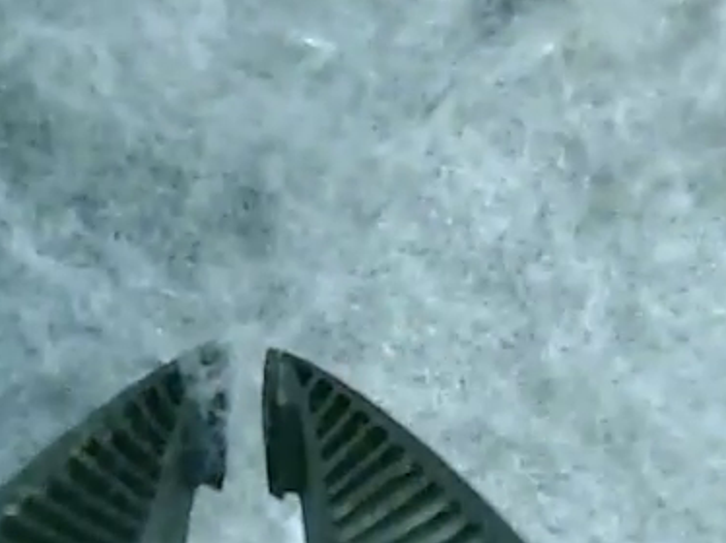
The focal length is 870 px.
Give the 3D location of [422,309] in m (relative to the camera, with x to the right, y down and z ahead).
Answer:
(0.009, 0.006, 0.139)

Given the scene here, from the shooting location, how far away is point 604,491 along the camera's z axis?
149 millimetres

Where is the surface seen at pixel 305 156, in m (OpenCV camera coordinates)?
(-0.009, -0.018, 0.133)

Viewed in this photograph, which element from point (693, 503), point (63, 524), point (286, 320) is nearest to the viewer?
point (63, 524)

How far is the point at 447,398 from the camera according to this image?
0.141 meters

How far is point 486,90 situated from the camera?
14.1cm

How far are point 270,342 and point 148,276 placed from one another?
21mm

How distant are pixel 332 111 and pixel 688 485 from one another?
0.086 metres

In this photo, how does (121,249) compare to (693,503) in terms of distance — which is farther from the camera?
(693,503)

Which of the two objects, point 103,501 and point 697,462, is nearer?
point 103,501

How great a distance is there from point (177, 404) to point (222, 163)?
3.8 centimetres

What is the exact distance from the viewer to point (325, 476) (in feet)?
0.338

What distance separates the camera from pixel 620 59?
0.148 m

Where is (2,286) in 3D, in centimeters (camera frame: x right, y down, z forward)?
(-5.1, 0.2, 12.1)

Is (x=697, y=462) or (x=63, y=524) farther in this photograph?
(x=697, y=462)

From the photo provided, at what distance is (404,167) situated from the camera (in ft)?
0.453

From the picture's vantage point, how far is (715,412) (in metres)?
0.154

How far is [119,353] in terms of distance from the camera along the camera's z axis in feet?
0.413

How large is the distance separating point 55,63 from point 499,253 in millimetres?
74

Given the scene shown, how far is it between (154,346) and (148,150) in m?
0.029

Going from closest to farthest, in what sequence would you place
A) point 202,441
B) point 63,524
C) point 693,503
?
point 63,524
point 202,441
point 693,503

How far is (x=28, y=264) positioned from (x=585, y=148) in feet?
0.295

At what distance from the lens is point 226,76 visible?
130 mm
